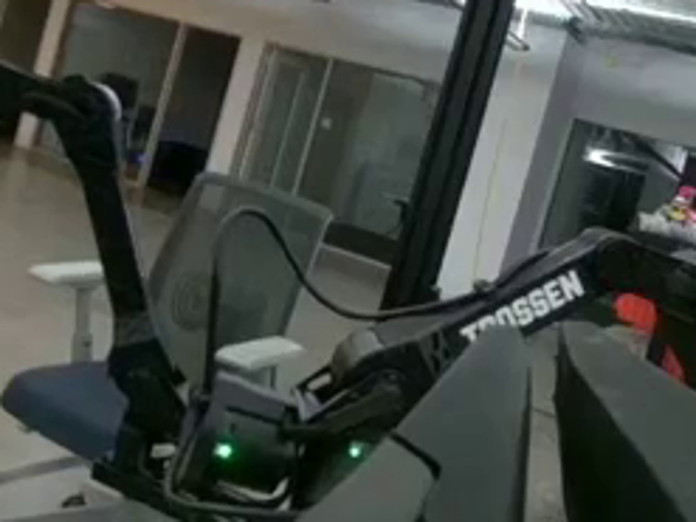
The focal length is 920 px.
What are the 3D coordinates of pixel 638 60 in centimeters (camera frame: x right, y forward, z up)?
(162.4, 489.2, 111.5)

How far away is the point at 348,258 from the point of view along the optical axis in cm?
504.4

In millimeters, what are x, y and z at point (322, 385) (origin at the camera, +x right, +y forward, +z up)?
(-16, 663, -88)

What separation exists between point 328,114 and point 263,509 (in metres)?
4.561

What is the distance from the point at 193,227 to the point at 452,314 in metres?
1.879

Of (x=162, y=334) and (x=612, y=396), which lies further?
(x=162, y=334)

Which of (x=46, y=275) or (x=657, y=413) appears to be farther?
(x=46, y=275)

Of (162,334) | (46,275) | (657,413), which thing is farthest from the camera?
(46,275)

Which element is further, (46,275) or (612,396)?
(46,275)

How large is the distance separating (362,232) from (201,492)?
14.549ft

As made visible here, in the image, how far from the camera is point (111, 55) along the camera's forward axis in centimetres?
535.9

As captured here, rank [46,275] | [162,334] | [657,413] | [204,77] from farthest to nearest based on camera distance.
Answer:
[204,77] → [46,275] → [162,334] → [657,413]

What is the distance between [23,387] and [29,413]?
0.214 ft

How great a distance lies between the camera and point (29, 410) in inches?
87.77

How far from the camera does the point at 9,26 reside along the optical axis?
5.458m

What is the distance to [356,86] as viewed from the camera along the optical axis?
16.607 feet

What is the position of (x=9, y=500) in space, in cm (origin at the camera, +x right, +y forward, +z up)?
(-94.8, 274.6, -67.5)

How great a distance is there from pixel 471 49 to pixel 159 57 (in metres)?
4.767

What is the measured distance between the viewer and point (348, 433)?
0.617 meters

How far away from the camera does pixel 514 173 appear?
5107 mm

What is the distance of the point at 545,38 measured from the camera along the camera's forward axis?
16.593 ft

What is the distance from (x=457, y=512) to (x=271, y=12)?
5.332 metres

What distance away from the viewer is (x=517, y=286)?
25.68 inches
